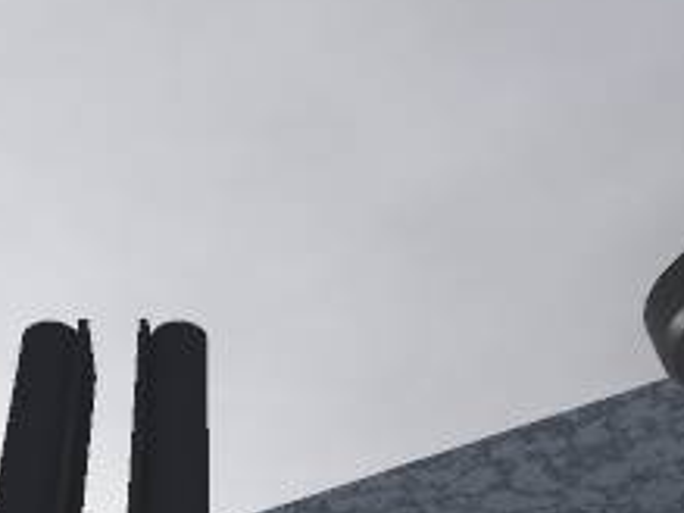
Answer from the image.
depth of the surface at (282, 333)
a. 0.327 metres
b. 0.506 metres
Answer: a
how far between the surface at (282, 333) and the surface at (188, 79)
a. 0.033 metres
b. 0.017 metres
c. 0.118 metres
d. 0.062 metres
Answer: c
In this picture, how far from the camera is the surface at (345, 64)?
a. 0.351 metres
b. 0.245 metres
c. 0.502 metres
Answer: b
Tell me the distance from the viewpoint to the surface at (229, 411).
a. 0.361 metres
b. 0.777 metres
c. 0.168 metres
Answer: a
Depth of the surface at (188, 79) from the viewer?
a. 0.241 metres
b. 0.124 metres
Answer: a
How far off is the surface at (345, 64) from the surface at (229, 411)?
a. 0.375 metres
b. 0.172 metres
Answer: b
